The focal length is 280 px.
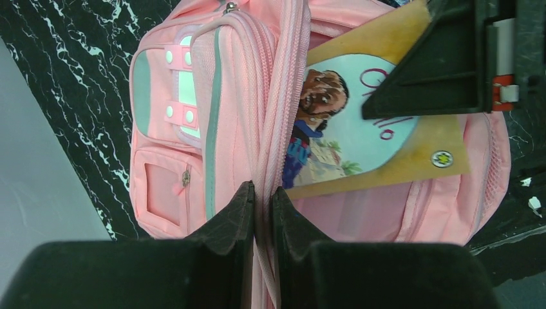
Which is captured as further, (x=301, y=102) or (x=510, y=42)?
(x=301, y=102)

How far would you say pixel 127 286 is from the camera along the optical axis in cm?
3.0

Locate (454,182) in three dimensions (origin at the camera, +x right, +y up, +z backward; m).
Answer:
(0.171, -0.023, -0.253)

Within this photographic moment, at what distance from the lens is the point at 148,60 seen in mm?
289

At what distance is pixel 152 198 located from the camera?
340 millimetres

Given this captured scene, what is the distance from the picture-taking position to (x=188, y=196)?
30.3 cm

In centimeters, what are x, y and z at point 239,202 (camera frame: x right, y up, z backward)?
(-1.2, -1.8, -11.2)

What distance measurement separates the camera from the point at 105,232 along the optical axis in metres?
0.548

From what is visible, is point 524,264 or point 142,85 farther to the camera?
point 524,264

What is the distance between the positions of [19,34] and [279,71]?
666 millimetres

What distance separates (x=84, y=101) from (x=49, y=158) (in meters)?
0.157

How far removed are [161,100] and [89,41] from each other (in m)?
0.324

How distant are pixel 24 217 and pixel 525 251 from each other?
0.766m

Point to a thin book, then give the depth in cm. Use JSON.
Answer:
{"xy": [380, 148], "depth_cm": 22.9}

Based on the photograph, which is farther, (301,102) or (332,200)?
(332,200)

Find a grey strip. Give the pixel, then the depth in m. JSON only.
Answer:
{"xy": [141, 90], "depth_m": 0.304}

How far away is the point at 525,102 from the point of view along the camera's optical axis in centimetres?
15.1

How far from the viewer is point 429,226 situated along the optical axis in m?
0.266

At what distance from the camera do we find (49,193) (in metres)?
0.534
